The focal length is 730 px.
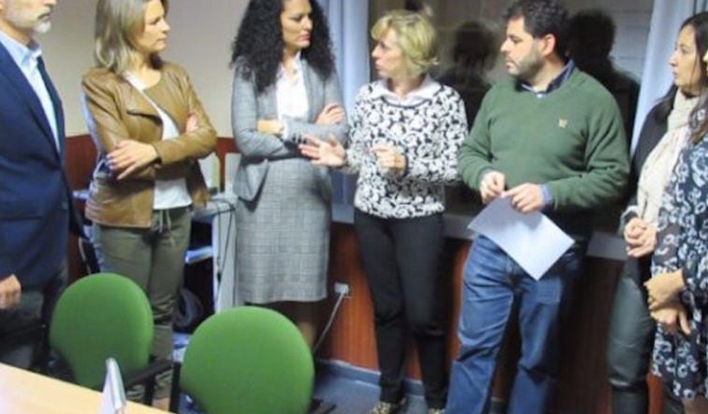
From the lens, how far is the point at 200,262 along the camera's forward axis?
11.2ft

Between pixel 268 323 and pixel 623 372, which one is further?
pixel 623 372

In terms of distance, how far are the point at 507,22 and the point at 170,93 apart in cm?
113

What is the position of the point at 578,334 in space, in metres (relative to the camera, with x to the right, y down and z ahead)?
(0.84, 0.48, 2.67)

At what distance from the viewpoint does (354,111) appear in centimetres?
262

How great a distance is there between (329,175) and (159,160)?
63 cm

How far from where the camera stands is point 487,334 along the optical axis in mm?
2277

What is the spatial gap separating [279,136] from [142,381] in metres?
1.06

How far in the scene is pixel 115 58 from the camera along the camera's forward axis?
2.40m

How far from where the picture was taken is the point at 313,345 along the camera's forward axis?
3.17 metres

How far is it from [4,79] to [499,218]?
56.4 inches

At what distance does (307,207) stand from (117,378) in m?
1.51

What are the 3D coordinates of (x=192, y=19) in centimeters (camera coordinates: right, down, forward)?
(-73, -85, 341)

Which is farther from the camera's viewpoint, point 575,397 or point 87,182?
point 87,182

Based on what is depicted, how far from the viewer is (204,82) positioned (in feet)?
11.3

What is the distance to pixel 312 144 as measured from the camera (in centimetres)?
253

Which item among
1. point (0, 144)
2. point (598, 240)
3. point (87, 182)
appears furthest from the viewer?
point (87, 182)

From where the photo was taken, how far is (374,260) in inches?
103

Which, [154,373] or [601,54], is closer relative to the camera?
[154,373]

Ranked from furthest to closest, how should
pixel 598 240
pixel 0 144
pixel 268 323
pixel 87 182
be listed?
pixel 87 182, pixel 598 240, pixel 0 144, pixel 268 323

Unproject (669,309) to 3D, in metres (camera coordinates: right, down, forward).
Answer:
(0.77, 0.25, 1.74)

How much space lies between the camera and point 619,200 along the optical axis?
2228 millimetres

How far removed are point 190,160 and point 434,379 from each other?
117 cm
